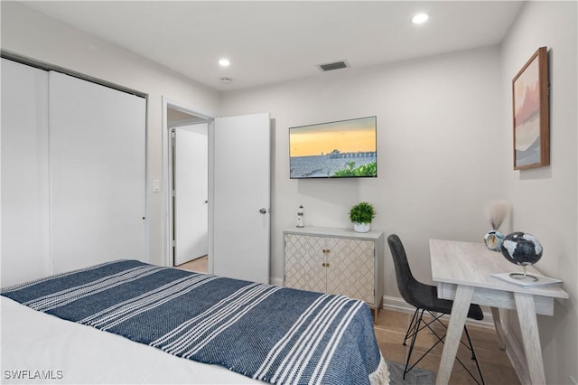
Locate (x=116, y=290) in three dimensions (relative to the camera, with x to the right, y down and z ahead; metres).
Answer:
(-0.90, 0.51, 1.55)

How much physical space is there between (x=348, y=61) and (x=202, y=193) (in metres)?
3.32

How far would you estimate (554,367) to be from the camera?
60.1 inches

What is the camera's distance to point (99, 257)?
2582mm

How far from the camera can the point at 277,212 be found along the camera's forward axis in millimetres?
3662

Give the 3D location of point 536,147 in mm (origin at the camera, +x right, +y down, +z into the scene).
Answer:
(1420, -256, 1708)

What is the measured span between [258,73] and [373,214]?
1.98 meters

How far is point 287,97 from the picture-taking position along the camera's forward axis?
3.57 m

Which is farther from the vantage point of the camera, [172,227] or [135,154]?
[172,227]

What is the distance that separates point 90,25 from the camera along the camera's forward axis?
2.33 m

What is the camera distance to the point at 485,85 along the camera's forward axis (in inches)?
105

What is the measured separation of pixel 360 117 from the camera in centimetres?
313

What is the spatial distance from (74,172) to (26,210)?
1.37 ft

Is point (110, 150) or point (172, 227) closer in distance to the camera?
point (110, 150)

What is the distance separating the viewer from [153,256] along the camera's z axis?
3018 mm

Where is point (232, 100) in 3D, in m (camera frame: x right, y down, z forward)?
(-0.74, -1.21, 3.93)

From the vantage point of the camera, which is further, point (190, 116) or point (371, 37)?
point (190, 116)

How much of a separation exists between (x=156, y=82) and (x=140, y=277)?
214cm

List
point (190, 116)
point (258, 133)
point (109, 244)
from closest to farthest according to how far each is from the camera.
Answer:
point (109, 244), point (258, 133), point (190, 116)

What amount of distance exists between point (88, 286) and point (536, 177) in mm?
2613

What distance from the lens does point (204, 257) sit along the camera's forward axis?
522cm

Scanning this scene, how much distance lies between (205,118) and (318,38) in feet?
6.32

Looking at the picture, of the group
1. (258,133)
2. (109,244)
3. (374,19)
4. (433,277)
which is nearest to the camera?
(433,277)
